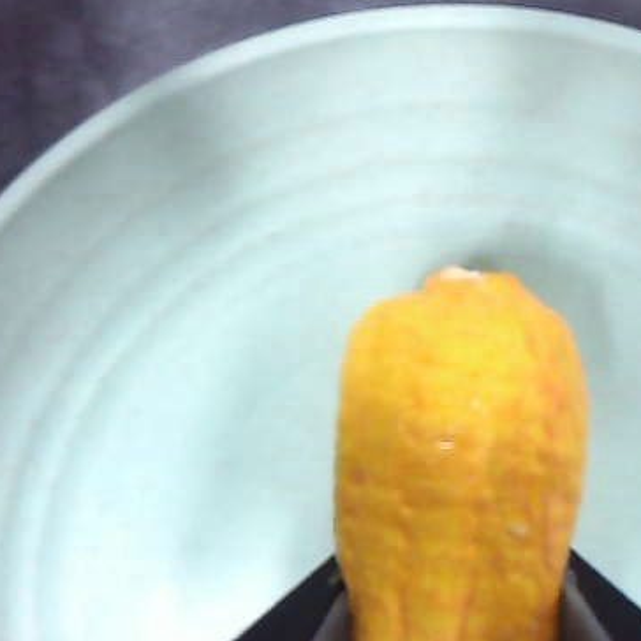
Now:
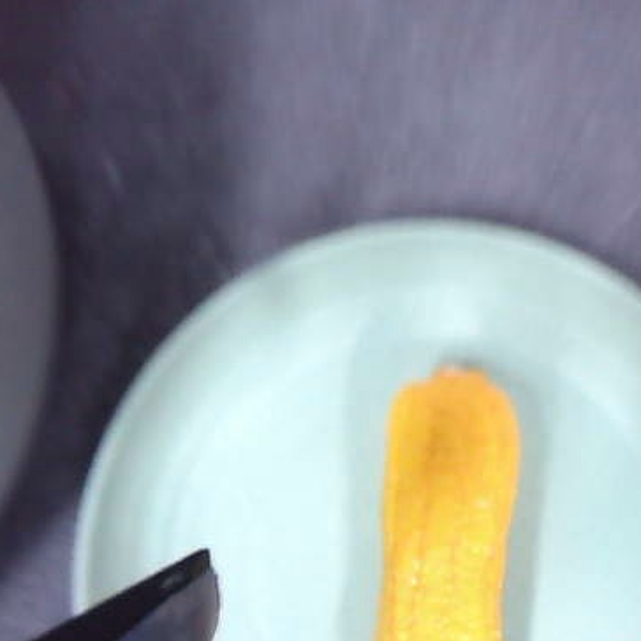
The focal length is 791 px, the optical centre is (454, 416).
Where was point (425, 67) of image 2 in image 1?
out of view
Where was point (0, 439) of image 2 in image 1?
out of view
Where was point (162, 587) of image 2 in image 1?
on the gripper
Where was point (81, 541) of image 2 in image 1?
out of view
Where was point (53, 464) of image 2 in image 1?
out of view
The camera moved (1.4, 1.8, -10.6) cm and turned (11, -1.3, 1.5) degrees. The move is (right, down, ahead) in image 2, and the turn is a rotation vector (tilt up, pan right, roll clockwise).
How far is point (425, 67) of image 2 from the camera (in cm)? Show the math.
Match in image 1: out of view, so can't triangulate
Depth ≈ 27.1 cm
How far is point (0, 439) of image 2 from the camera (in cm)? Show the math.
Match in image 1: out of view, so can't triangulate
Depth ≈ 21.1 cm
